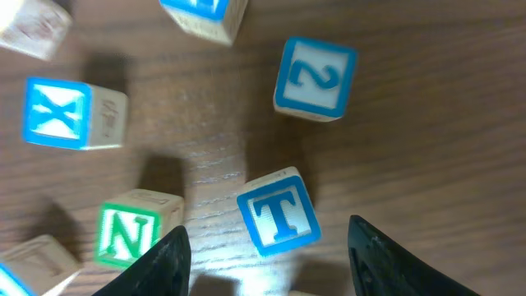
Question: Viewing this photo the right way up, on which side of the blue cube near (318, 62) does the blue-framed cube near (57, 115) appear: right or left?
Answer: left

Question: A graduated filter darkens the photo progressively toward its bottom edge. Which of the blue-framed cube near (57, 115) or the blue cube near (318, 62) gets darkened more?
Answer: the blue-framed cube

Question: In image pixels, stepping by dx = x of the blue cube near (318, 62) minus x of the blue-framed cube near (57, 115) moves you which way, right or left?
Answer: right

